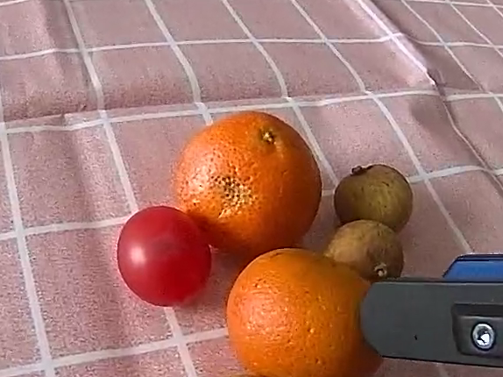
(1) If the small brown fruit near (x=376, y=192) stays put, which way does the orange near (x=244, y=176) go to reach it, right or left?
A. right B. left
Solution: A
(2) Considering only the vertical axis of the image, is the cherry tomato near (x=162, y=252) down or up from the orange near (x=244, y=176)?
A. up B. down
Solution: B
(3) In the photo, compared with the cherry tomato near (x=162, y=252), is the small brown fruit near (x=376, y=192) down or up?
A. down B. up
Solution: B
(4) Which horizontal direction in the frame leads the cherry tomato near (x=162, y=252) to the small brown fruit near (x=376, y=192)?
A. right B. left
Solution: A
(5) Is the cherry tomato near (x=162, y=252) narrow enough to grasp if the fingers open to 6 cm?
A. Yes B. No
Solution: A
